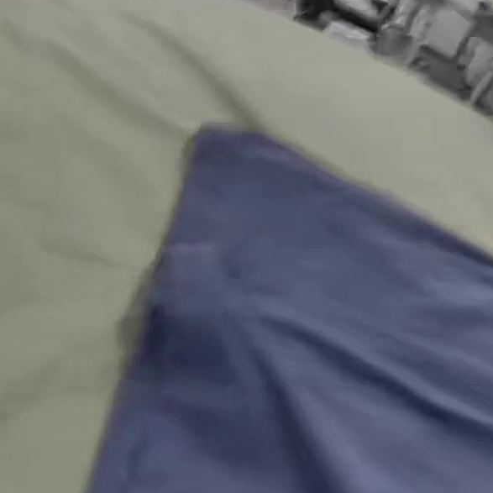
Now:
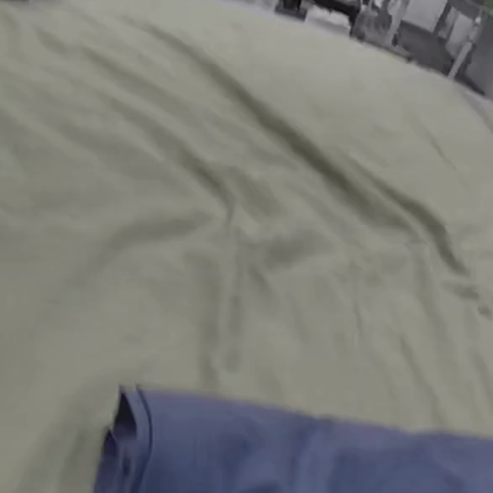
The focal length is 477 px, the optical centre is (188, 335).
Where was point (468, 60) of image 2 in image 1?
[487, 89]
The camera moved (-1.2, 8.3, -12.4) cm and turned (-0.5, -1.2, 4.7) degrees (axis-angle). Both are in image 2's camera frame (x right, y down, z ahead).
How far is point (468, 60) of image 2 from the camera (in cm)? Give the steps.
Match in image 1: (487, 89)
Lens distortion: too large to triangulate
Depth by eye ≈ 344.0 cm
